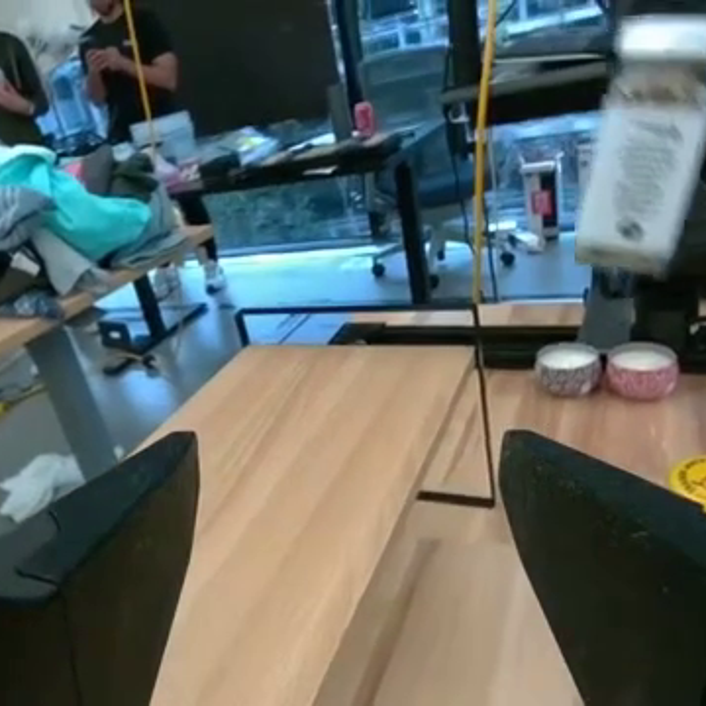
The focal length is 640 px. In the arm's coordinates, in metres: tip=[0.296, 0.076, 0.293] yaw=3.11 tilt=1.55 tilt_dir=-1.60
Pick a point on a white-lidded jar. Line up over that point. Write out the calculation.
White-lidded jar: at (650, 138)
Spot straight below the gripper: below the image
Gap right in the image: about 0.165 m
Gap up in the image: about 0.208 m
Image right, in the arm's axes = (cos(yaw), sin(yaw)) = (cos(3.11), sin(3.11)) = (-1.000, 0.032)
Image up, in the arm's axes = (-sin(yaw), cos(yaw)) = (-0.032, -1.000)
Move = gap right * image right + gap up * image up = 0.165 * (-1.000, 0.032) + 0.208 * (-0.032, -1.000) = (-0.172, -0.203) m
Goal = tip + move = (0.296, 0.076) + (-0.172, -0.203) = (0.124, -0.127) m
Distance to move = sqrt((-0.172)^2 + (-0.203)^2) = 0.266 m
Already lined up (within 0.02 m)? 0.266 >= 0.02, so no
